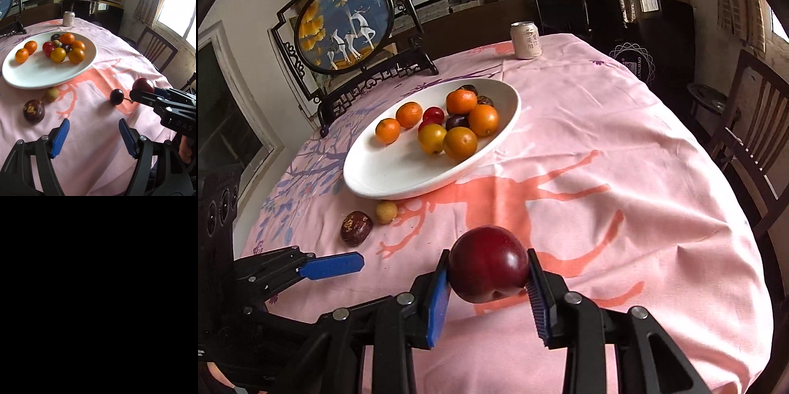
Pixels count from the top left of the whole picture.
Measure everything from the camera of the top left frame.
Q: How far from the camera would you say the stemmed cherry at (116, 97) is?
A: 15.9cm
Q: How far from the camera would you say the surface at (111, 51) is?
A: 27.6cm
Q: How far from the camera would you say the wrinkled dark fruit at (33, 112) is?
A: 11.4cm
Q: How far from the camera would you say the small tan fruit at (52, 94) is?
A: 13.8cm
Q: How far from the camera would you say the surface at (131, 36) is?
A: 121.2cm
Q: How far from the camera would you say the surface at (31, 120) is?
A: 12.1cm
